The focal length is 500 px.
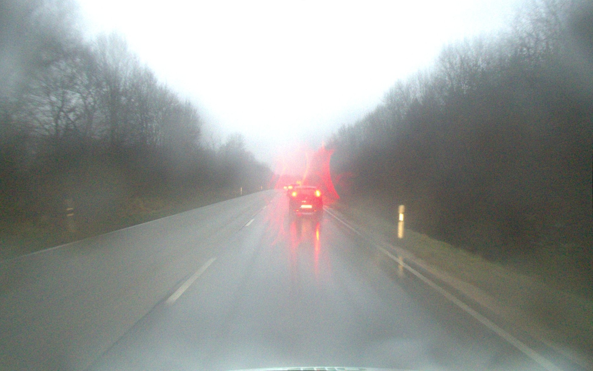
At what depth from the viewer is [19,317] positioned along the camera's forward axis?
5.61 m

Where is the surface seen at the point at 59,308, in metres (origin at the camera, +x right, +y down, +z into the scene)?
(-3.01, 1.49, 6.20)

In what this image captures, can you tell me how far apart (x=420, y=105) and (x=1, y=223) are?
23.2m

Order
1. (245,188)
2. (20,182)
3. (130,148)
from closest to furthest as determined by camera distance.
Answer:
(20,182) < (130,148) < (245,188)

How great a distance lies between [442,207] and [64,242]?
50.4 feet

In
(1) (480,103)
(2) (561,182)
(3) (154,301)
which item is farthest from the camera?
(1) (480,103)

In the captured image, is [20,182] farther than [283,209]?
No

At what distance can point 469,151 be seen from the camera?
20292 millimetres

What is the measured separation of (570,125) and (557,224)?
589 cm

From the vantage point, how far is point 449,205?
21773 millimetres

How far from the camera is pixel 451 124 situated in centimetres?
2335

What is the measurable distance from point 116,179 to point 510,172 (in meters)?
23.6

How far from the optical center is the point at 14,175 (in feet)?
62.8

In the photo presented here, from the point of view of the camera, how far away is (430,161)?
24.2 metres

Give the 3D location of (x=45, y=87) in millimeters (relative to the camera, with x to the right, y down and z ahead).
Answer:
(-11581, -4095, 22549)

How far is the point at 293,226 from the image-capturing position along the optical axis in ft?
76.7

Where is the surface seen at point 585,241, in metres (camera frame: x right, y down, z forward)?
(7.76, 1.54, 13.64)

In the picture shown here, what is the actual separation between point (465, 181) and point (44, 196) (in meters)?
17.0

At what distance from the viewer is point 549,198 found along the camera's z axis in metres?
15.9

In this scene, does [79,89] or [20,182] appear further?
[79,89]

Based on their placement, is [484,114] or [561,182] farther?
[484,114]

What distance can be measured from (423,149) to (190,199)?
21956mm

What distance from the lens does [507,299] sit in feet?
22.9
